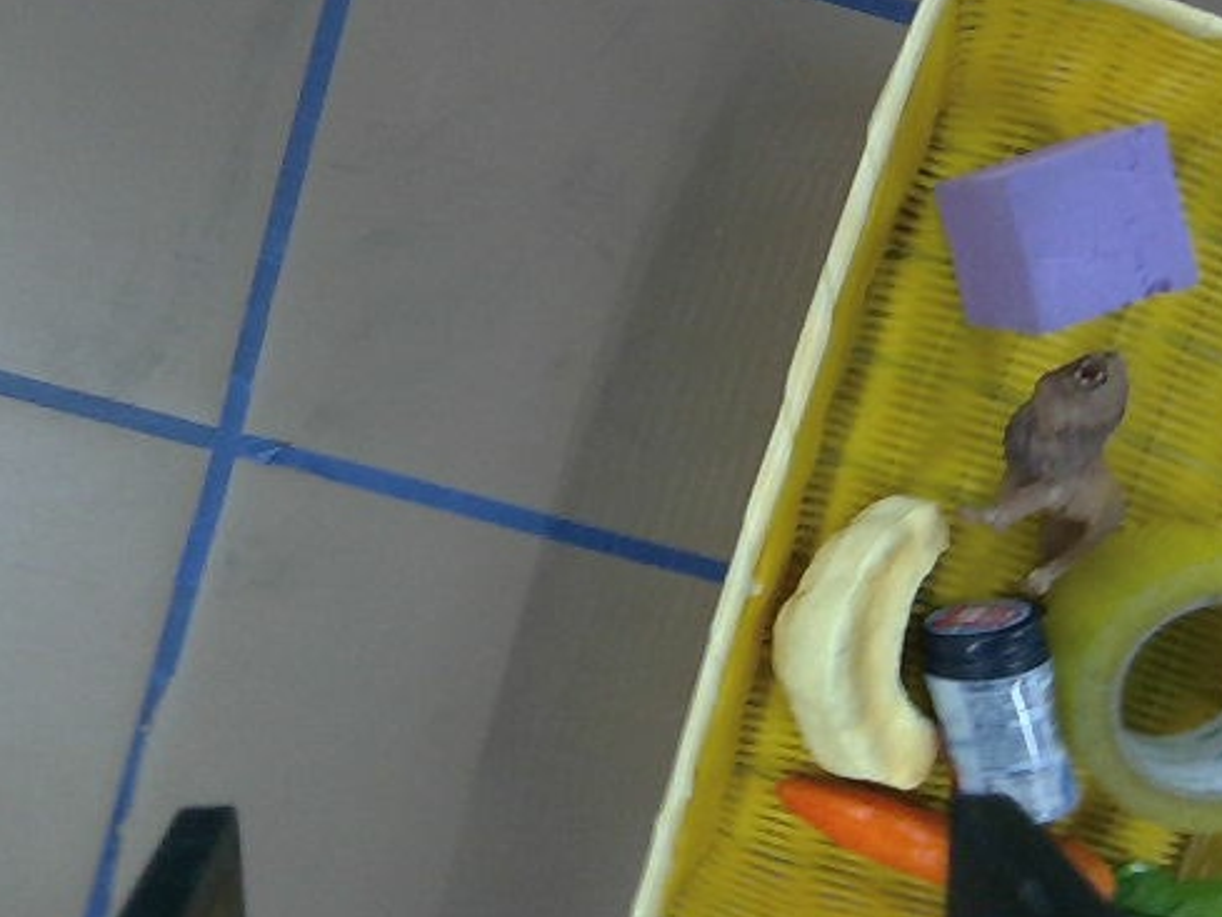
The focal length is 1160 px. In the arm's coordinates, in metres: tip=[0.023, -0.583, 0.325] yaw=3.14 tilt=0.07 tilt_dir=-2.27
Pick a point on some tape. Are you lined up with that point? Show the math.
Tape: at (1213, 778)
Spot straight below the gripper: (503, 508)
Gap right in the picture ~ 0.276 m
Gap up in the picture ~ -0.112 m
Picture right, in the arm's axes = (cos(yaw), sin(yaw)) = (cos(3.14), sin(3.14)) = (-1.000, 0.002)
Picture up, in the arm's axes = (-sin(yaw), cos(yaw)) = (-0.002, -1.000)
Move = gap right * picture right + gap up * picture up = 0.276 * (-1.000, 0.002) + (-0.112) * (-0.002, -1.000) = (-0.276, 0.113) m
Goal = tip + move = (0.023, -0.583) + (-0.276, 0.113) = (-0.253, -0.470) m
Distance to move = sqrt((-0.276)**2 + 0.113**2) = 0.298 m
Lined up (within 0.02 m)? 0.298 >= 0.02, so no
